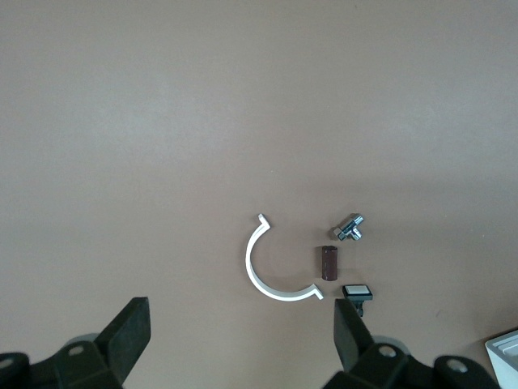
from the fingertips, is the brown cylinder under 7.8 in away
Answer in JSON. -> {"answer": false}
